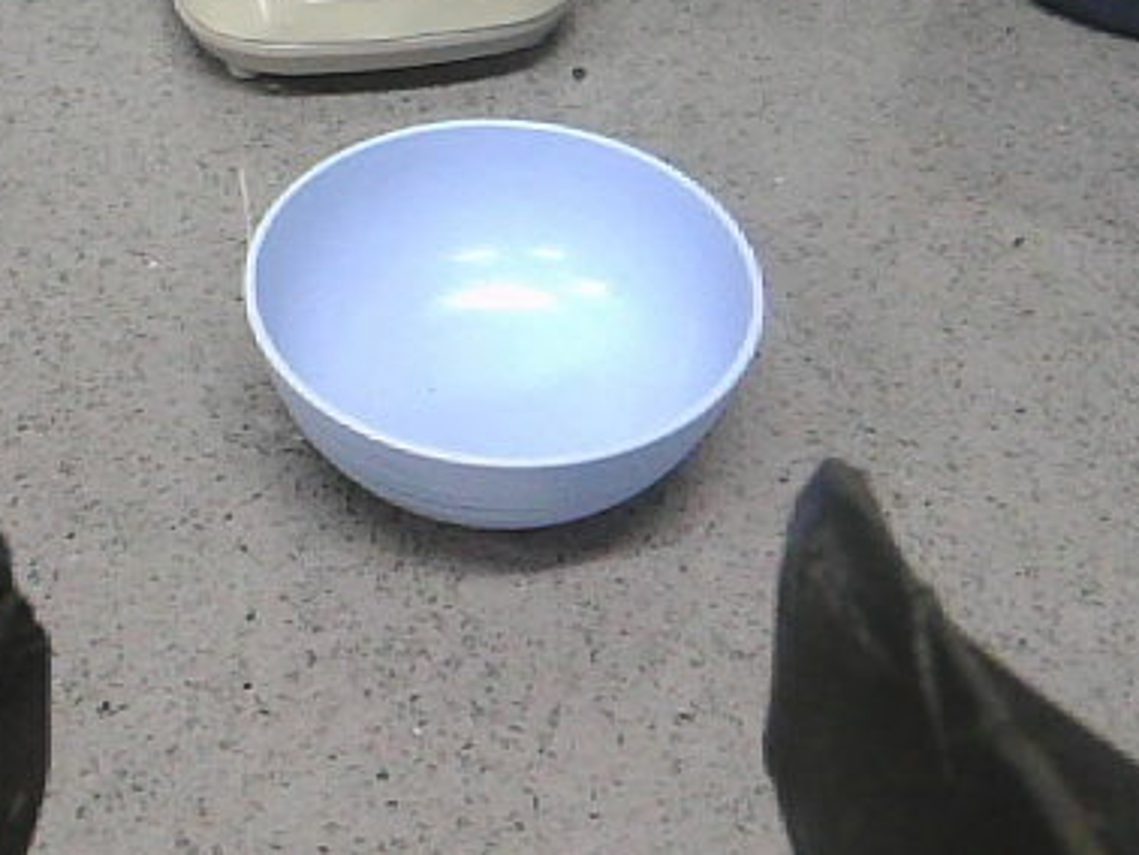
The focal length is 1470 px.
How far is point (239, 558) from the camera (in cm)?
38.0
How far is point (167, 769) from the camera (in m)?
0.336
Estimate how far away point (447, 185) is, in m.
0.434
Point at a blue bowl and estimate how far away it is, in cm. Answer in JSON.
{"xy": [507, 314], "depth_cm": 43.6}
